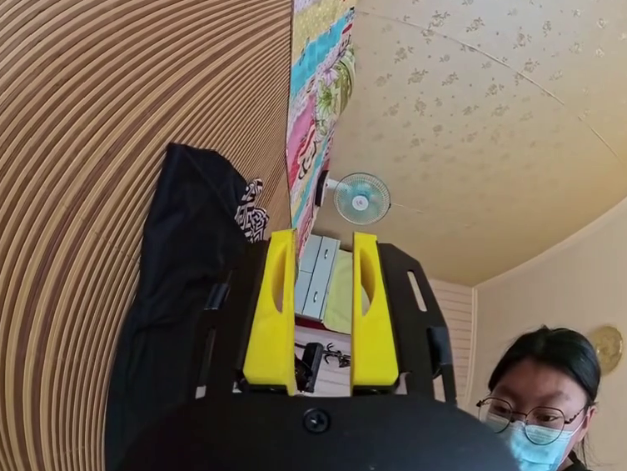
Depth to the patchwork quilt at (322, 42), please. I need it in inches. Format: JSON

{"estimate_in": 21.2}

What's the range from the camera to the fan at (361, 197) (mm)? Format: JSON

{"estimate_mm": 1442}

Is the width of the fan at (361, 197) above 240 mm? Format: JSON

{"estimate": true}

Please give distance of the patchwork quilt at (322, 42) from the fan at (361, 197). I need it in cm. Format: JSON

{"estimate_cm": 98.2}

